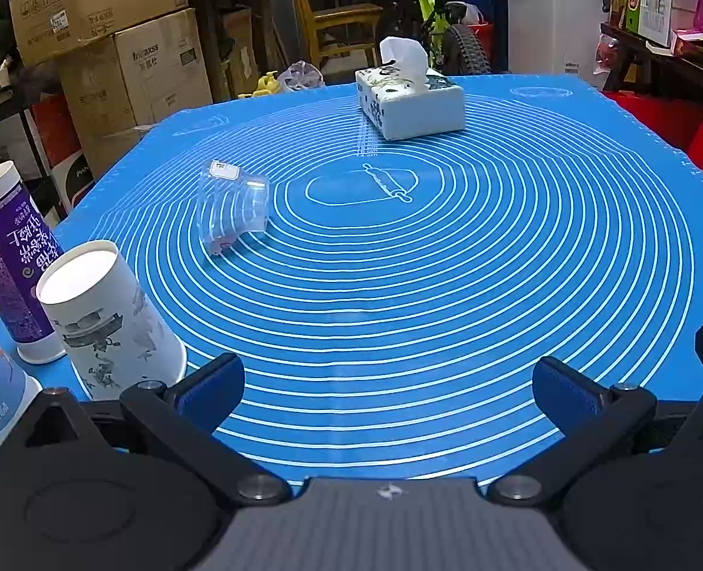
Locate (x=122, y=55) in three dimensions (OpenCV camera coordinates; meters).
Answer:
(-0.555, -0.525, 0.832)

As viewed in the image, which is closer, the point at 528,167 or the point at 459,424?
the point at 459,424

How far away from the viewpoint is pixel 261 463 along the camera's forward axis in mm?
187

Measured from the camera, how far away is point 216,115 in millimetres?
604

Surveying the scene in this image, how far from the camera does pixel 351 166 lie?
0.402m

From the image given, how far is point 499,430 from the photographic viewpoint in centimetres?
18.2

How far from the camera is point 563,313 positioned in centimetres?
22.8

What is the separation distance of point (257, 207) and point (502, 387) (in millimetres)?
217

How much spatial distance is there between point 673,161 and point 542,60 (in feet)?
4.263

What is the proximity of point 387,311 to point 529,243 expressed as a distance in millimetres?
112

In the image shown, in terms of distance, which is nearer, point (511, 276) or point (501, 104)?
point (511, 276)

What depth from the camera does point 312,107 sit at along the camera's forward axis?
22.06 inches

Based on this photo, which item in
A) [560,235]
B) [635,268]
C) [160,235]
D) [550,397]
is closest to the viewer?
[550,397]

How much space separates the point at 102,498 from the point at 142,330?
6.48 inches

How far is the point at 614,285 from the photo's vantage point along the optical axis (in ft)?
0.774

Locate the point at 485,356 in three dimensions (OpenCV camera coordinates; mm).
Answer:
(68, 37, 216)

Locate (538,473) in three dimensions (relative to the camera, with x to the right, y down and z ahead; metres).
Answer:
(0.029, 0.031, 0.062)

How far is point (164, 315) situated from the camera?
0.900ft

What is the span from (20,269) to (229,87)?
4.863 ft

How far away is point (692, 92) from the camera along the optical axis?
2.655ft

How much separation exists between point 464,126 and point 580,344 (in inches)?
11.90

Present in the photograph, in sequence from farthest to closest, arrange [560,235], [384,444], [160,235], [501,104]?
[501,104]
[160,235]
[560,235]
[384,444]

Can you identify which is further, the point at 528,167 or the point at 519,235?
the point at 528,167
